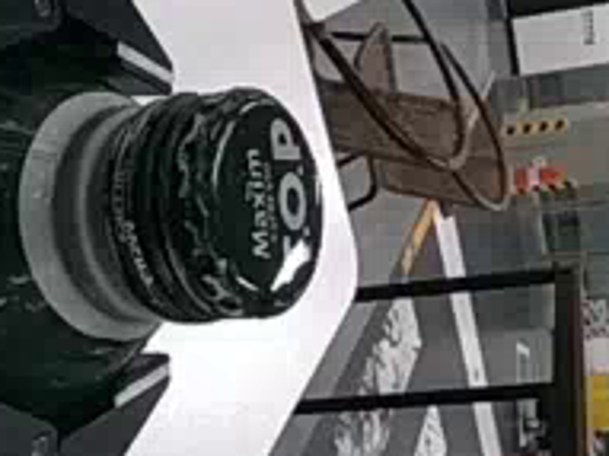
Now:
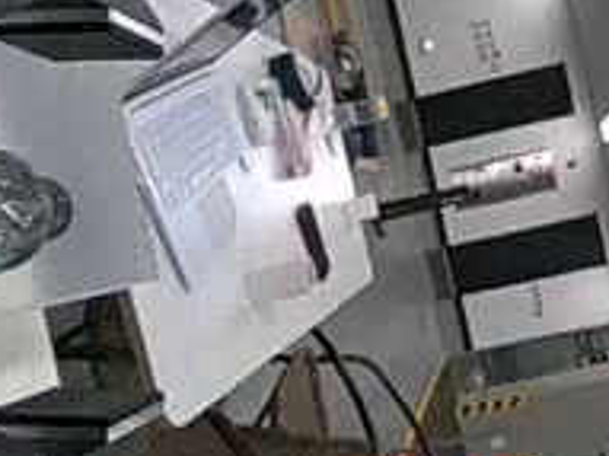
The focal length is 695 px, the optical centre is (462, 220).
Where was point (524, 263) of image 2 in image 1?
out of view
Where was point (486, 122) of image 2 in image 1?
out of view
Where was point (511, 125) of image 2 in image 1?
out of view
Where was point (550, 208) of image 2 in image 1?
out of view
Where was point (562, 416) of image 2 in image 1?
[605, 141]
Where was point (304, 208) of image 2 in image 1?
out of view
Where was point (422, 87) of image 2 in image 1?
out of view
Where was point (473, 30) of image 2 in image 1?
out of view
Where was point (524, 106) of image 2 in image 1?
out of view
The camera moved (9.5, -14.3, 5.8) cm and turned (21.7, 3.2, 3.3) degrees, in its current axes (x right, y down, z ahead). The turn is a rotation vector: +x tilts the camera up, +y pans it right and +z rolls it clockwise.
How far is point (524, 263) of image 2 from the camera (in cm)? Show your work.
Match in image 1: out of view, so can't triangulate
Depth ≈ 972.9 cm
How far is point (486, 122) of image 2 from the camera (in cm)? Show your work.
Match in image 1: out of view, so can't triangulate
Depth ≈ 965.1 cm
